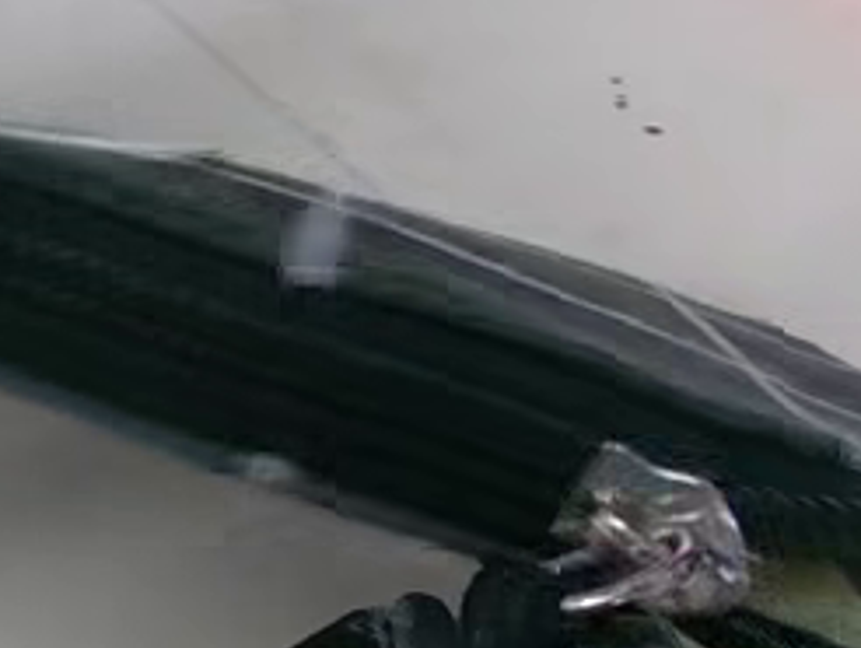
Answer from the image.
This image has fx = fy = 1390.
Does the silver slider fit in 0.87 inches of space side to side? Yes
